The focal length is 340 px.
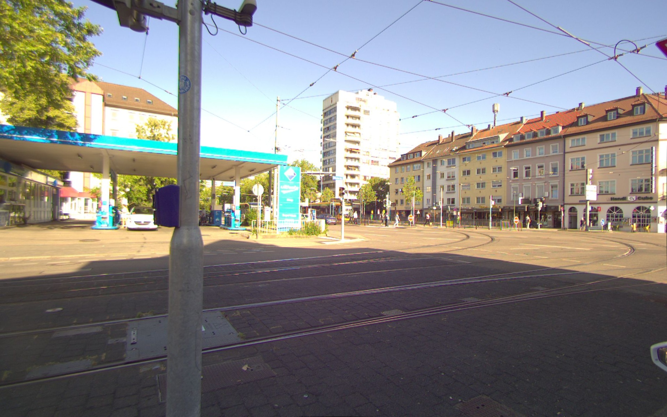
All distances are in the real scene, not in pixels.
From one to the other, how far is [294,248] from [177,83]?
11417mm

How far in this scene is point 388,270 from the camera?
8069 mm

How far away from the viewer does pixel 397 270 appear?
26.0ft

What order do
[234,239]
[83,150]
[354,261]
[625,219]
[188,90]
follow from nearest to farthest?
[188,90] < [354,261] < [234,239] < [83,150] < [625,219]

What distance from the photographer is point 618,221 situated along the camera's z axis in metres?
48.1

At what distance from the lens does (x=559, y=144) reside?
55.3 metres

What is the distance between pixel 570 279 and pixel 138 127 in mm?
56602

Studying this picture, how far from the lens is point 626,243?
56.5 feet

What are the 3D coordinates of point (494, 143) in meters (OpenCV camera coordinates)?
(29.97, -12.36, 64.86)

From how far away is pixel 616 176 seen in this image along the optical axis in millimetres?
48679

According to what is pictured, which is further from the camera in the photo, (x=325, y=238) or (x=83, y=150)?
(x=83, y=150)

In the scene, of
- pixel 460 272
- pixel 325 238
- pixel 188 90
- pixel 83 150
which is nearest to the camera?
pixel 188 90

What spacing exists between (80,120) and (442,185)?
66.2m

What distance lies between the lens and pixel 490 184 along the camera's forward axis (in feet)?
217

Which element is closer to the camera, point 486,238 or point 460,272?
point 460,272

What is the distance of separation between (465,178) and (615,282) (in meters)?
67.7

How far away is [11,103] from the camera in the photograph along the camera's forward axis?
41102 millimetres

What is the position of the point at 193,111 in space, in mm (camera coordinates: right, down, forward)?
(-710, -476, 1708)

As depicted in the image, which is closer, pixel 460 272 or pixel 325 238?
pixel 460 272

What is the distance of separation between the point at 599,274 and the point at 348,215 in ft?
126

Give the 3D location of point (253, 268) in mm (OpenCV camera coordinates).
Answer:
(-1962, 1305, 8153)

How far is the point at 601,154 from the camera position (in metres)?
50.5

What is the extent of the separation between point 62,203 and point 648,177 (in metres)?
71.7
